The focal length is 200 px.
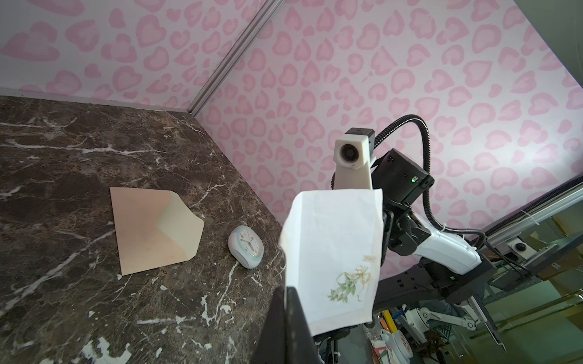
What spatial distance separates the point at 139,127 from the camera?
0.53m

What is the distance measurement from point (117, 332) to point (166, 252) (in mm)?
127

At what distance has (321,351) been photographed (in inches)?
21.28

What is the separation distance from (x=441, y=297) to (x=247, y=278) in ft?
1.43

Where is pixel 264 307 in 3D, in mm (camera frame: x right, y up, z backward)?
(-47, -284, -493)

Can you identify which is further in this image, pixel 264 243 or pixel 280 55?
pixel 280 55

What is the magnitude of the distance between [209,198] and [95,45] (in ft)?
1.27

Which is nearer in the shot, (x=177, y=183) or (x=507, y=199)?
(x=177, y=183)

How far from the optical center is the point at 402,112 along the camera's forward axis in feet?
2.24

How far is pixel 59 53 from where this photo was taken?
384 millimetres

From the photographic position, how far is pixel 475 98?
62.9 cm

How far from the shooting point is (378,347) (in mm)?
744

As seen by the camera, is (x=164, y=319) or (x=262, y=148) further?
(x=262, y=148)

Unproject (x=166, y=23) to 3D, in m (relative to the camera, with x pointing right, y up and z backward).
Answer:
(-0.282, 0.355, -0.490)

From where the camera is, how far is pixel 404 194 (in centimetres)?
29.0

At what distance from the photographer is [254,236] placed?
565mm

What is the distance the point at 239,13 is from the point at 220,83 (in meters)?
0.23

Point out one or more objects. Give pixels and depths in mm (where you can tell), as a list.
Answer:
- envelope (148, 232): 377 mm
- letter (334, 246)
- small clock (246, 247): 516 mm
